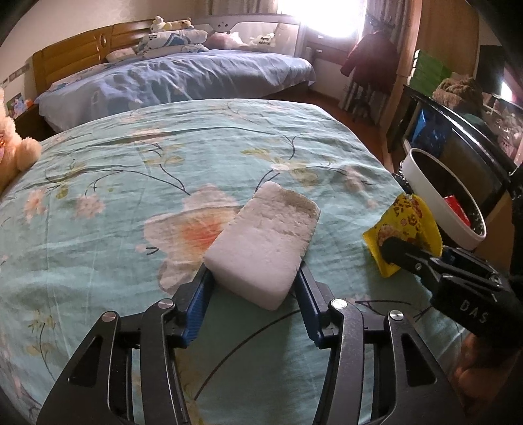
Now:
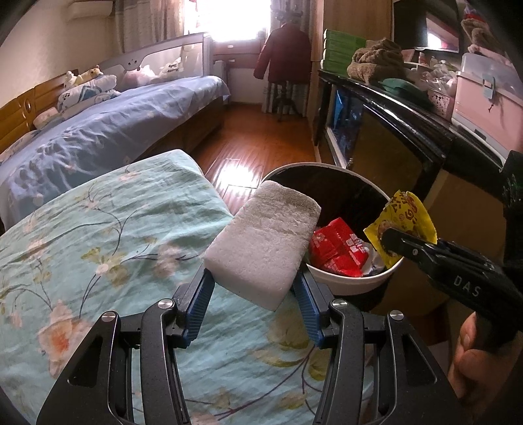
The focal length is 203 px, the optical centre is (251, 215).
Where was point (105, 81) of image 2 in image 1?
[195, 34]
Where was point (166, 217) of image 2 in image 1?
[335, 148]
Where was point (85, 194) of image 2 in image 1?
[223, 106]
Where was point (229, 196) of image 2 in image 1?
hidden
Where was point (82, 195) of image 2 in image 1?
[218, 106]
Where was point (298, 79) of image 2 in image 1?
[380, 87]
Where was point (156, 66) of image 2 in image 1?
[245, 35]
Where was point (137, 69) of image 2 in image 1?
[227, 32]
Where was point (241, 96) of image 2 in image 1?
[321, 87]
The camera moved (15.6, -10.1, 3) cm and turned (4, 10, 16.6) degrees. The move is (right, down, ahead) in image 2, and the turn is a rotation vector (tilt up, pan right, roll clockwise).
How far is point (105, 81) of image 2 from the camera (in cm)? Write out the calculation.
Same point in image 1: (195, 34)
Lens distortion: too large to triangulate
Depth ≈ 110.1 cm
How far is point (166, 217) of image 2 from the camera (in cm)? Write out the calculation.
Same point in image 1: (335, 148)
Lens distortion: too large to triangulate
Depth ≈ 25.0 cm
